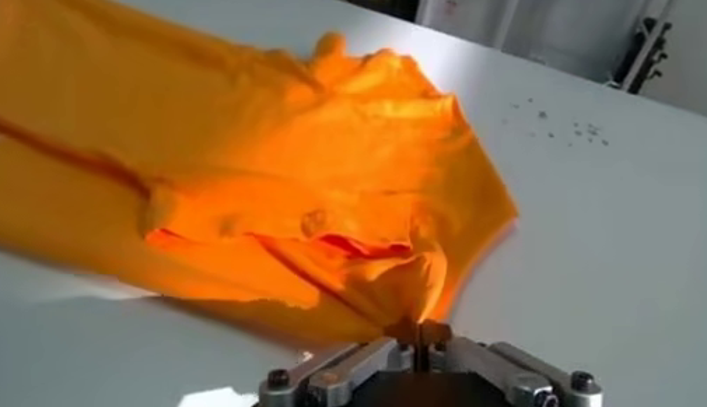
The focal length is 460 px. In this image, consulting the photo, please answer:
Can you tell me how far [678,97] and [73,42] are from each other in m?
2.010

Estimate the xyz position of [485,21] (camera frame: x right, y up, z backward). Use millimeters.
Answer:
(429, 589, -1471)

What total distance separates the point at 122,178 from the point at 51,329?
0.115 m

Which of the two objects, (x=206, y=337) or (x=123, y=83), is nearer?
(x=206, y=337)

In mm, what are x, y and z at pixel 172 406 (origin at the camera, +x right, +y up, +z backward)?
(-77, -88, -201)

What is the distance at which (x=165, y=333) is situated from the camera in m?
0.227

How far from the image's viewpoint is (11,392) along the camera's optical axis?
0.198 m

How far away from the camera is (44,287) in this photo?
0.237 metres

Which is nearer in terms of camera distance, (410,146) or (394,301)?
(394,301)

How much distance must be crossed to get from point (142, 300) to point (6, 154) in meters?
0.152

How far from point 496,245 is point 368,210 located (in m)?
0.092

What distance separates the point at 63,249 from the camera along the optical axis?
0.832ft

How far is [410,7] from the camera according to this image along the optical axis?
1613 mm

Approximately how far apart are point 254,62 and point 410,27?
0.847ft

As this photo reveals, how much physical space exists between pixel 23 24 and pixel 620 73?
1.797 meters

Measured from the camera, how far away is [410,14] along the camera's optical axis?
1610 mm

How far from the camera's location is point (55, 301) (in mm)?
232

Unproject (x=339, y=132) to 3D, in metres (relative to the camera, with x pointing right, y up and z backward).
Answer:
(-0.010, 0.058, -0.380)

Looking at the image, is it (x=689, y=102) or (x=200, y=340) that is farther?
(x=689, y=102)

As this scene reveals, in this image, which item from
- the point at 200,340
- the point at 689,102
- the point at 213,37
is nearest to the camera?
the point at 200,340

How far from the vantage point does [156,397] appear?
0.666ft

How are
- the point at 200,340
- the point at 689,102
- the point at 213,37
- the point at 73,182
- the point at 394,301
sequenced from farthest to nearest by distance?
the point at 689,102 > the point at 213,37 > the point at 73,182 > the point at 394,301 > the point at 200,340

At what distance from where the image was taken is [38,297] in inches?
9.16
